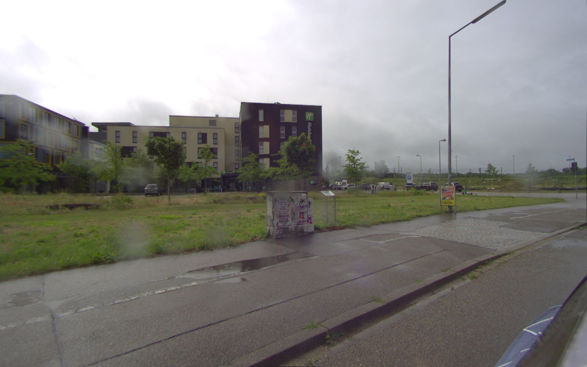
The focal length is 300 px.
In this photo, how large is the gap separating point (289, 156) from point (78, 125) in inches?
2562

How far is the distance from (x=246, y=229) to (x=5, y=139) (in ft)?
199

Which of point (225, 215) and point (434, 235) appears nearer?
point (434, 235)

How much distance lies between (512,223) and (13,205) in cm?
2550

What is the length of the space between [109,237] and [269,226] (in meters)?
3.82

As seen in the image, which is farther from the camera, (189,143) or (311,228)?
(189,143)

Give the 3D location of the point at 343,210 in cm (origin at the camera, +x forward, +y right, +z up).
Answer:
(1535, 271, -149)

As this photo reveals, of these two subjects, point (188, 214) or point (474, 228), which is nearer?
point (474, 228)

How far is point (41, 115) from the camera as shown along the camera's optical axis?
184ft

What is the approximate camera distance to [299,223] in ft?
25.8

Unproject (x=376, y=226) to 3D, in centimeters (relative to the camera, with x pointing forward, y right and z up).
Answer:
(982, 283, -145)

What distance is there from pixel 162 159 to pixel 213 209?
6.21 m

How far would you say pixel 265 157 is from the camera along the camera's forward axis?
5692 centimetres

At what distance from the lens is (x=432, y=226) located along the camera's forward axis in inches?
393

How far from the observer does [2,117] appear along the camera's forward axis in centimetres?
4889

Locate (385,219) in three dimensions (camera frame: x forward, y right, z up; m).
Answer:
(10.92, 3.47, -1.38)

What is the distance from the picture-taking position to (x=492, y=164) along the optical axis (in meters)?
72.7

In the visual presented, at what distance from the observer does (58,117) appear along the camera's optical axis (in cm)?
6182

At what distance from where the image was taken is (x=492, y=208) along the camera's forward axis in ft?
53.8

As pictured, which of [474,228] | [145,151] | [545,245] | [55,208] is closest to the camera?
[545,245]

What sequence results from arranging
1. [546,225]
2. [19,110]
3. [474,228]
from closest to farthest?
1. [474,228]
2. [546,225]
3. [19,110]

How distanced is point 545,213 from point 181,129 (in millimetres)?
61427

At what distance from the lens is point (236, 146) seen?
6858 cm
